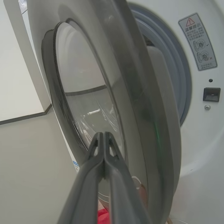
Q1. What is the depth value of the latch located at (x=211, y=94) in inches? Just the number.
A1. 9.5

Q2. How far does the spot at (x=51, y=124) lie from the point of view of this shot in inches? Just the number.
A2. 50.4

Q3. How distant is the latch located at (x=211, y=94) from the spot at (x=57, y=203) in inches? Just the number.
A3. 26.0

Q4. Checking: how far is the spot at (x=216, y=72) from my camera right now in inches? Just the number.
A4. 8.9

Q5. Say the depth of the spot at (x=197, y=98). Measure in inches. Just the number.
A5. 10.1

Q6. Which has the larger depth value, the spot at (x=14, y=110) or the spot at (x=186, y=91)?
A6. spot at (x=14, y=110)

